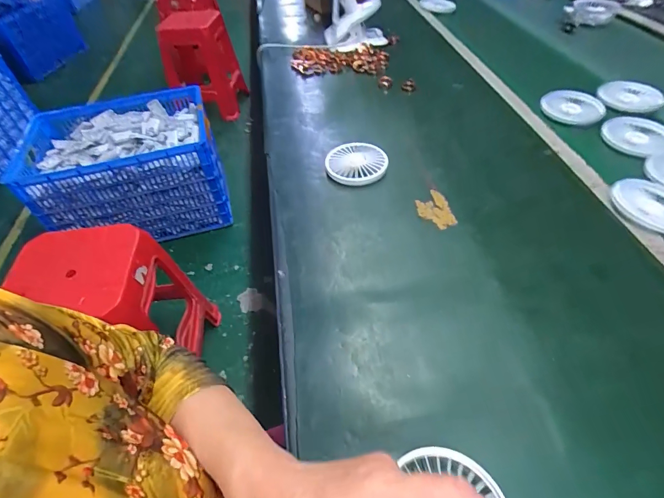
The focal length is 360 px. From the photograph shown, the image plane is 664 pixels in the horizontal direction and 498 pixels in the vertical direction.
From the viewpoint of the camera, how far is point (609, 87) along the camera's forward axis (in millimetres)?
639

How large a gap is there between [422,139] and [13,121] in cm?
184.9

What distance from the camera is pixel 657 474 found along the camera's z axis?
0.26 meters

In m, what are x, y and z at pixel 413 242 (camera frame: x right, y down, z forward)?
(0.096, -0.008, 0.433)

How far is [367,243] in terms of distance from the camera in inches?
17.13

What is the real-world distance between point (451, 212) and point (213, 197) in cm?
104.5

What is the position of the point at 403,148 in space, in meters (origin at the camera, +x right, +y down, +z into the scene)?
(0.114, -0.159, 0.580)

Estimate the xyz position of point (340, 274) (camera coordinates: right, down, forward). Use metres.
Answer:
(0.009, 0.029, 0.399)

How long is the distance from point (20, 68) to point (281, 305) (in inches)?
102.98

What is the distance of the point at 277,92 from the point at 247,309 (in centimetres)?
75.3

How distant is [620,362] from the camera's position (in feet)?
1.05

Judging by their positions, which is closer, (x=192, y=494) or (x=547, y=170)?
(x=192, y=494)

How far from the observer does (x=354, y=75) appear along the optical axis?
72.6 centimetres

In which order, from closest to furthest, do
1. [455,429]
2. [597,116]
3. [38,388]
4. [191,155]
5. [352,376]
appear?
[38,388]
[455,429]
[352,376]
[597,116]
[191,155]

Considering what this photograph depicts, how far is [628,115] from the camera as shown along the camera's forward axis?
58.3 centimetres

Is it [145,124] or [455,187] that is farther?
[145,124]

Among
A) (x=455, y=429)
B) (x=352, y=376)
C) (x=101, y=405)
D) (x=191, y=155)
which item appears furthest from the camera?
(x=191, y=155)

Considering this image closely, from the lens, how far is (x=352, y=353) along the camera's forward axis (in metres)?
0.35

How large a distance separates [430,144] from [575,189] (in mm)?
208

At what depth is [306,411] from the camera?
311mm

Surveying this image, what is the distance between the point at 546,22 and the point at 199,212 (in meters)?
1.36

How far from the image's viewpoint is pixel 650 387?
12.07 inches

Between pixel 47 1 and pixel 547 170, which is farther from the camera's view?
pixel 47 1
